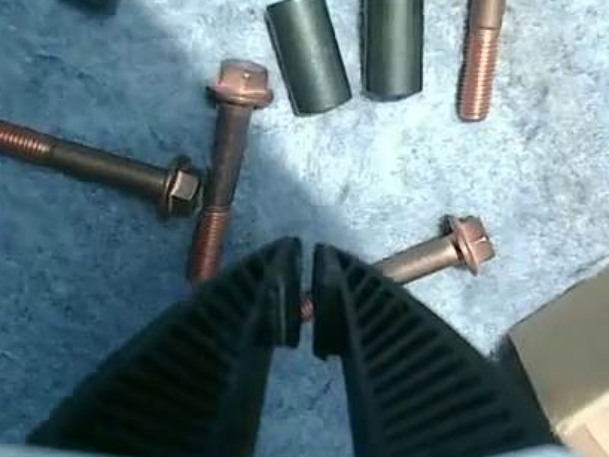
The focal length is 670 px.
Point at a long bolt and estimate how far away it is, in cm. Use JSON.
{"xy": [240, 88], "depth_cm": 19.5}
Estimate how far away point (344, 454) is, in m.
0.24
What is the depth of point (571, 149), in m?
0.22
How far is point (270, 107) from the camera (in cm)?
21.2
